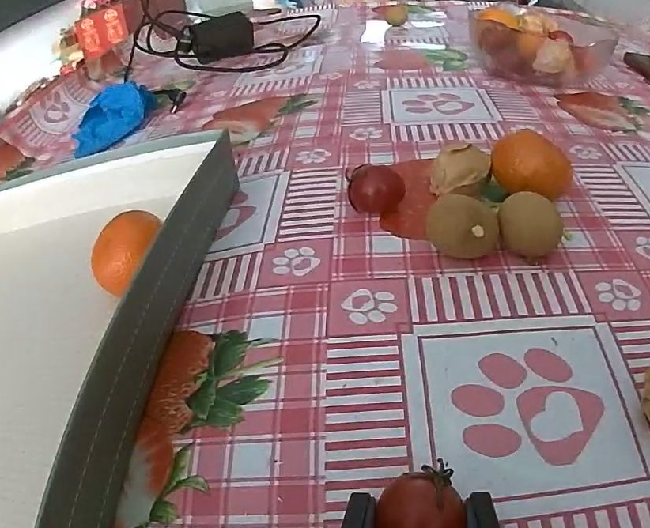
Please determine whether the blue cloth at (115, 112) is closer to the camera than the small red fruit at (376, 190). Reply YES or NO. NO
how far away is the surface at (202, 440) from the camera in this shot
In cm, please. 14.3 centimeters
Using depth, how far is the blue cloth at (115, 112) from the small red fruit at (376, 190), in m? 0.298 meters
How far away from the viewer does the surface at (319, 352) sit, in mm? 163 millimeters
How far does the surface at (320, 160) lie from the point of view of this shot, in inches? 10.5 inches
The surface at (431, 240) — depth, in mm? 186 millimeters
